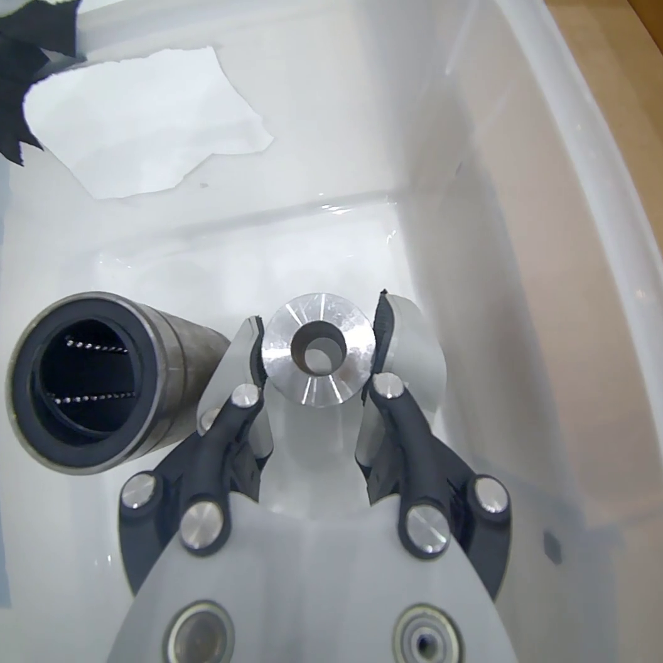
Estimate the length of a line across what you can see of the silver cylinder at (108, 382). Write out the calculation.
Actual span ~ 4.9 cm
Endpoints: (75, 473), (137, 303)
Span in the image = sqrt((137 - 75)**2 + (473 - 303)**2) = 181 px
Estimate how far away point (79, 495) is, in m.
0.142
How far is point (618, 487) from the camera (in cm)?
5.7
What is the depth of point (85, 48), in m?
0.073
